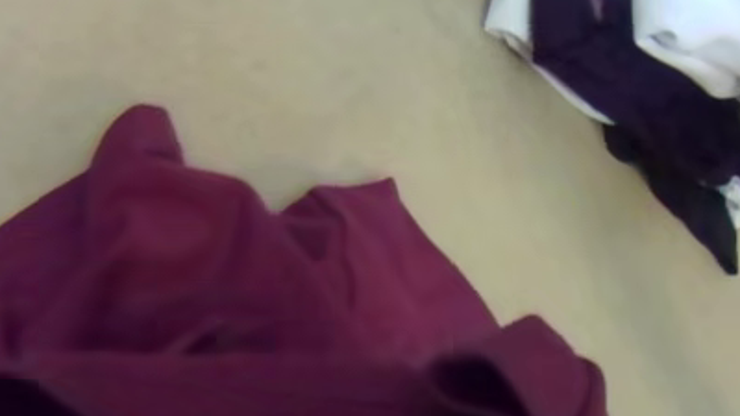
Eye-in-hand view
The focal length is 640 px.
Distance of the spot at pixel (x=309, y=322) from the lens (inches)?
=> Depth: 8.4 in.
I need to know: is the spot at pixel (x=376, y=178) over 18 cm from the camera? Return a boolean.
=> true
